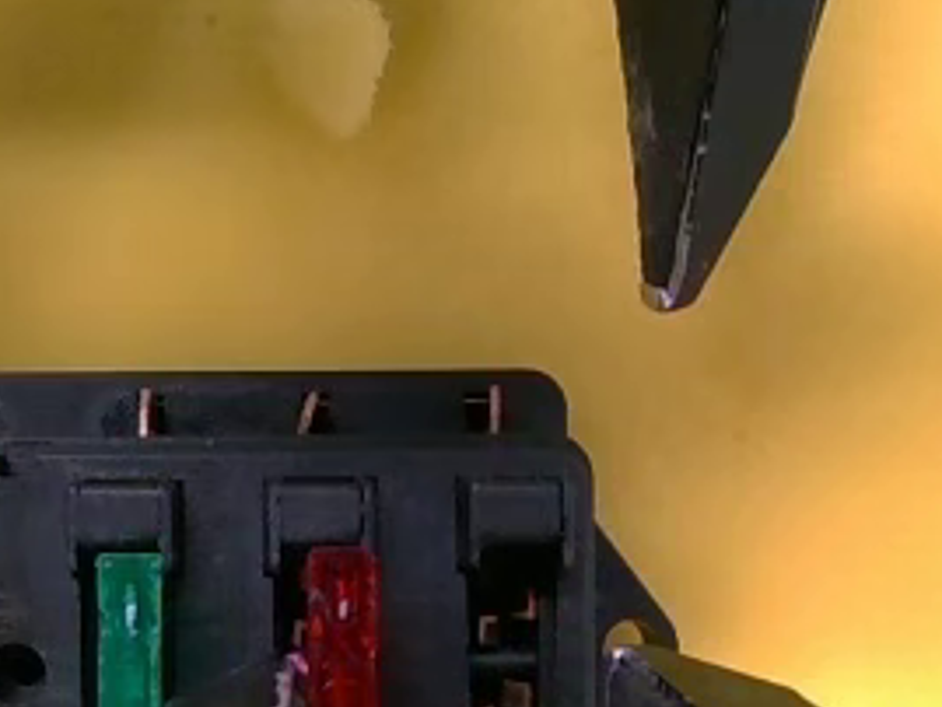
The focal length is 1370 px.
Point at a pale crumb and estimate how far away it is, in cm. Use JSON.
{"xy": [327, 40], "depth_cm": 14.3}
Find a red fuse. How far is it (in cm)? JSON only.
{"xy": [344, 572], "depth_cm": 11.2}
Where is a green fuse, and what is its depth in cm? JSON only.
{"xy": [124, 579], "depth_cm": 11.2}
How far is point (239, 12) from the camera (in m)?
0.142
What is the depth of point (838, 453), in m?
0.144
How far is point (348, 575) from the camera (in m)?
0.112
